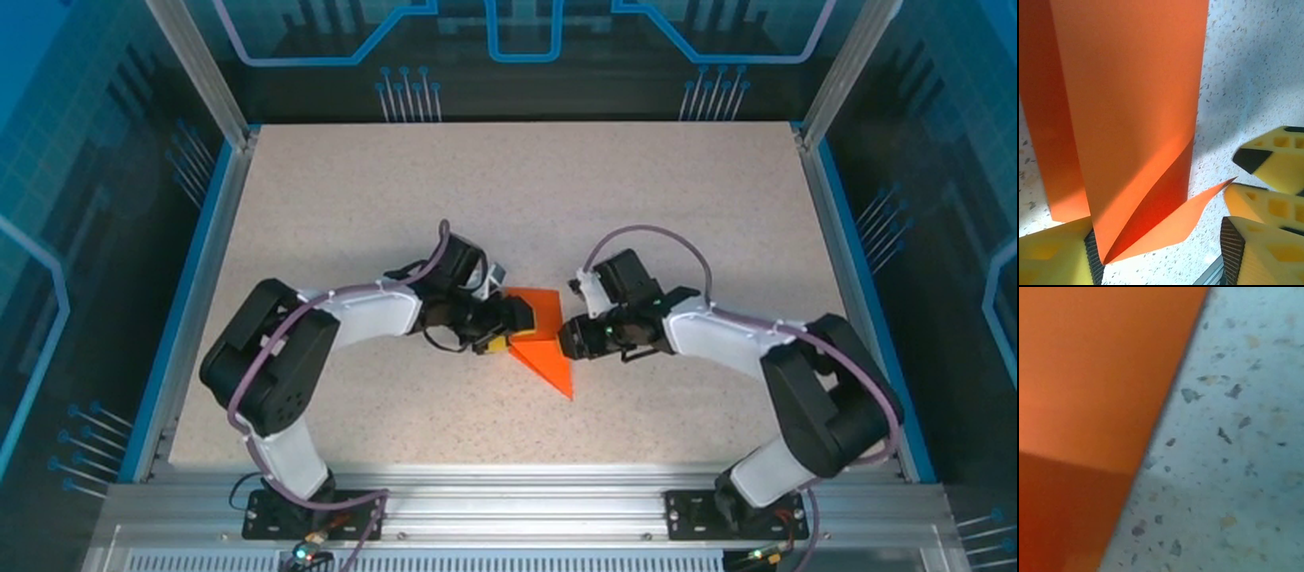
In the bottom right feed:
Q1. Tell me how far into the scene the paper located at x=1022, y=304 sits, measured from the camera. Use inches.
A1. 4.7

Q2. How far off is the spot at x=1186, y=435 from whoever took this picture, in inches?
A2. 4.6

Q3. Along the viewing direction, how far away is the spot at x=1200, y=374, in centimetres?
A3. 11.5

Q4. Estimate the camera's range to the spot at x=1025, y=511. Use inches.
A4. 4.7

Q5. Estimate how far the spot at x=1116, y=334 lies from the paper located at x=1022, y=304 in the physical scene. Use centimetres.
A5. 2.6

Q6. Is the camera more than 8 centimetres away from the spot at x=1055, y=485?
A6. Yes.

